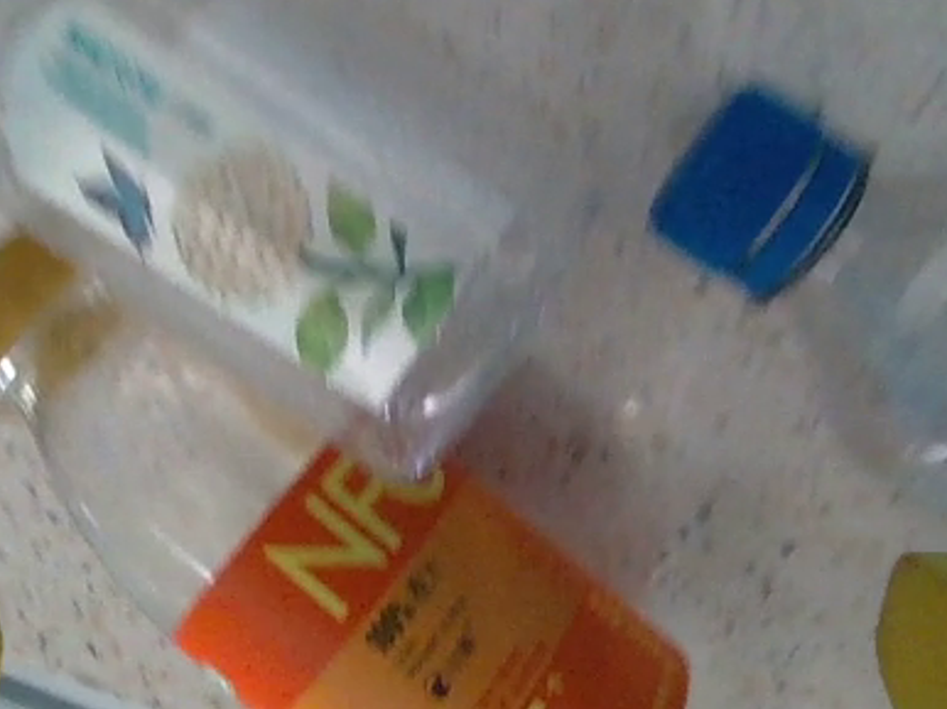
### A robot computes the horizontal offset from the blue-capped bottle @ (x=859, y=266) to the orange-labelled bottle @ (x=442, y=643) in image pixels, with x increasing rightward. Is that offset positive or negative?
negative

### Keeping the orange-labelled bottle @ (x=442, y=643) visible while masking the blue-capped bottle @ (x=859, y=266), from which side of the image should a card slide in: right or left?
right

